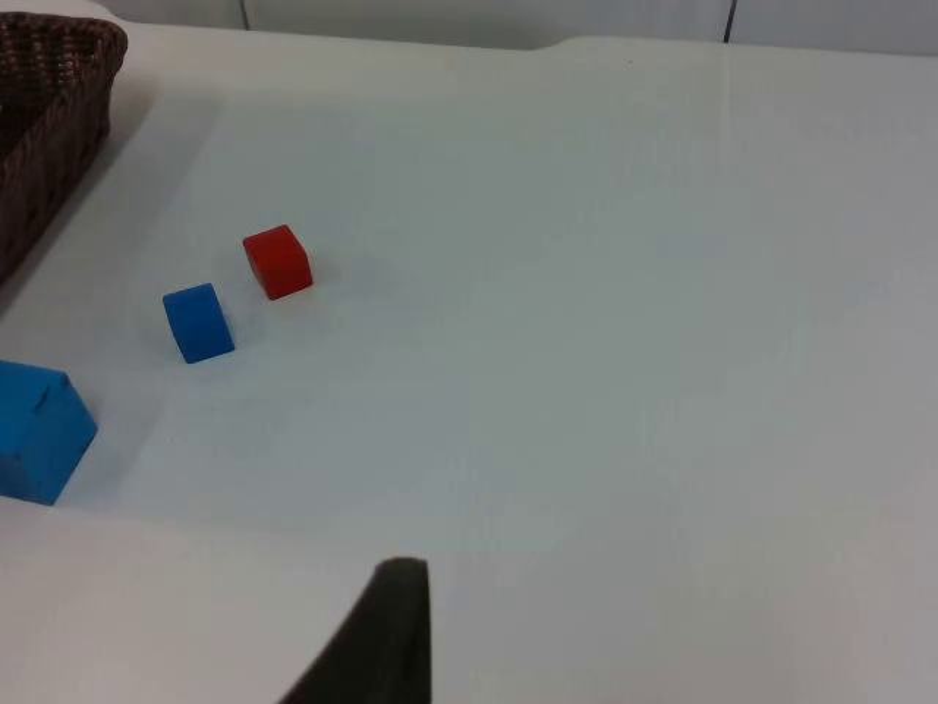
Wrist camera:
Operator: Could you tell me the width of the small blue cube @ (198, 321)? A rough figure will do. Reply in plain English.
Robot: It measures about 3 centimetres.
Operator: How much distance separates the camera from the small blue cube @ (198, 321)? A rough figure will do. Reply in plain English.
Robot: Approximately 49 centimetres.
Operator: Report the depth value at the big blue cube @ (37, 429). A rough figure will do. Reply in plain English.
Robot: 43 centimetres.
